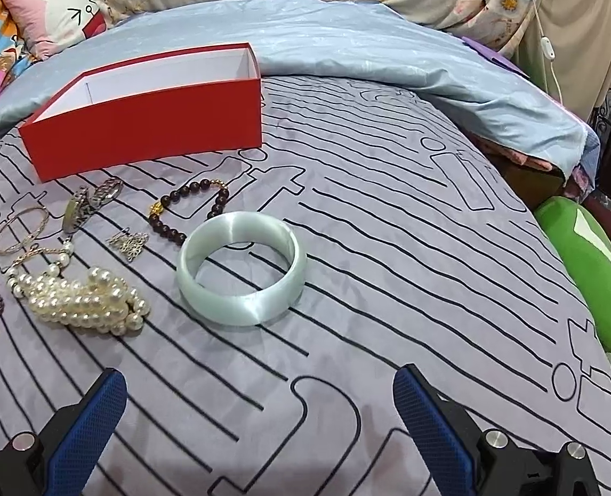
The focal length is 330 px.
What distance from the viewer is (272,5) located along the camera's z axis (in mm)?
863

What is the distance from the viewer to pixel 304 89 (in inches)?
15.50

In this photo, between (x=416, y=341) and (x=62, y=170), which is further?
(x=62, y=170)

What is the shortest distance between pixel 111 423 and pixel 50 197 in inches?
9.70

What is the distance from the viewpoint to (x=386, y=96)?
0.391 meters

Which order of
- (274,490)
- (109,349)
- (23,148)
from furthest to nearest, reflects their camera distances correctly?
(23,148) → (109,349) → (274,490)

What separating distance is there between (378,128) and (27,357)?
35.2 centimetres

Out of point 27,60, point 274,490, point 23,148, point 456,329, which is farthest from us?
point 27,60

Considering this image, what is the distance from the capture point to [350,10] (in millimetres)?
885

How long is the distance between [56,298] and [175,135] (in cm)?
16.9

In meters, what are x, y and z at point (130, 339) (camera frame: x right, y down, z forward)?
(-0.092, 0.048, 0.153)

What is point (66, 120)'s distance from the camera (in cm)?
21.2

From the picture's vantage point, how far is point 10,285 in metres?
0.160

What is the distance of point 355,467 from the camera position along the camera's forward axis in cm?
11.9

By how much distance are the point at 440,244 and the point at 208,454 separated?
0.614 feet

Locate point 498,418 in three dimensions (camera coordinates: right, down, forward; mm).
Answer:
(105, 84, 134)

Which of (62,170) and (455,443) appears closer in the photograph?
(455,443)

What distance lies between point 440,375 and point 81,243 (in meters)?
0.245

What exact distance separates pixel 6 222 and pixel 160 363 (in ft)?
0.726

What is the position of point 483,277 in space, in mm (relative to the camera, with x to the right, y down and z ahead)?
(119, 17, 196)

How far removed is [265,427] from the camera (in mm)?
129

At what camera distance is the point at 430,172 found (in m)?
0.268
